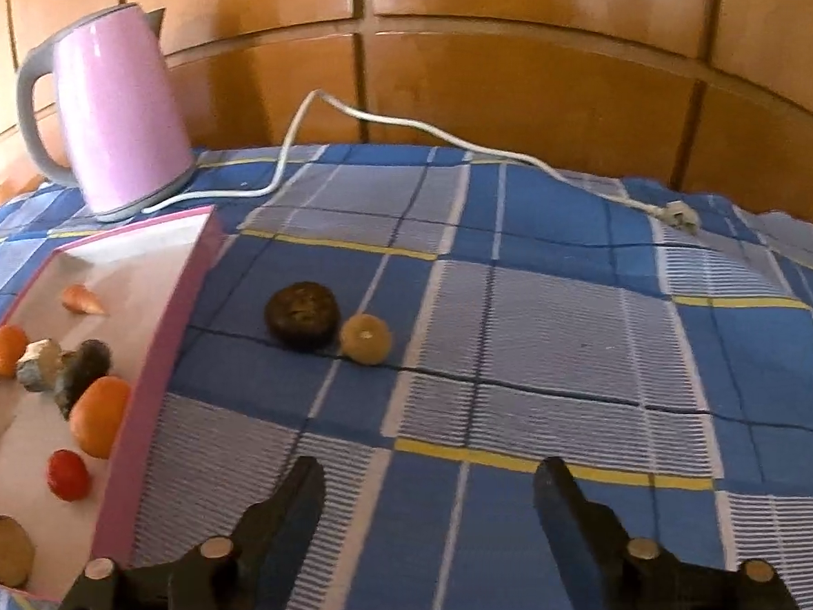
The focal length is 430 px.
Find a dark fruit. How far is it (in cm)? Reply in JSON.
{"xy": [301, 315], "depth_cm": 22.2}
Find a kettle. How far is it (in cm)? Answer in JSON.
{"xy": [125, 134], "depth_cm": 31.0}
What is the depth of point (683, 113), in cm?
36.0
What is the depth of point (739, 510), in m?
0.16
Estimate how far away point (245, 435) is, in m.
0.19
